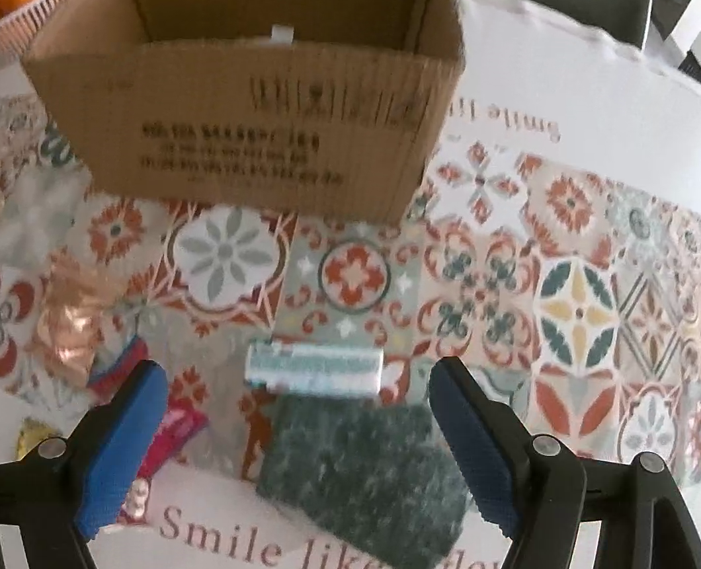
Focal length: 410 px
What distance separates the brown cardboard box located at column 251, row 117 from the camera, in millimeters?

190

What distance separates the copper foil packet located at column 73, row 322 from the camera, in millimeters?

222

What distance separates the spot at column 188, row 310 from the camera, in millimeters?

264

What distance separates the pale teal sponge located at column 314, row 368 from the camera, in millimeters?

210

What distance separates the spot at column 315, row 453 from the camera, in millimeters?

218

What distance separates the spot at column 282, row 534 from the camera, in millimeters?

224

